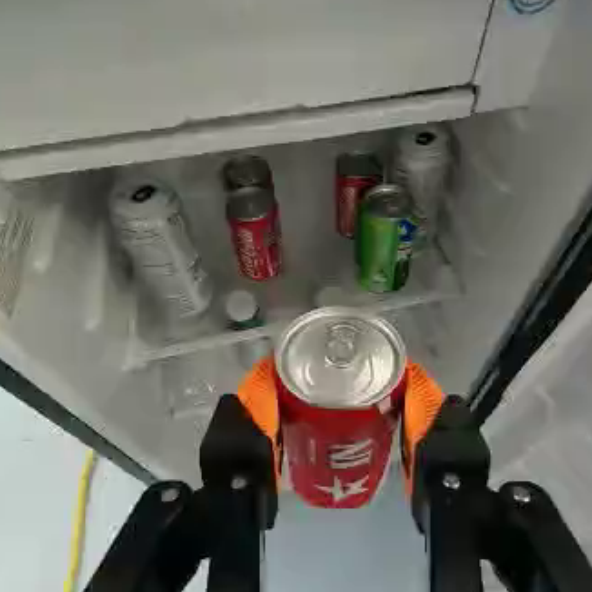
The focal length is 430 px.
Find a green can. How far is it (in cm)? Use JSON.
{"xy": [384, 240], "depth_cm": 45.5}
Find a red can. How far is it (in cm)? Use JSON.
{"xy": [342, 444], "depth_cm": 18.2}
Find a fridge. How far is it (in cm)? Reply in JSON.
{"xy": [200, 37], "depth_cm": 23.6}
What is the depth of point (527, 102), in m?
0.34
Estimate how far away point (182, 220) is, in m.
0.42
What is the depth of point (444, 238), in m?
0.53
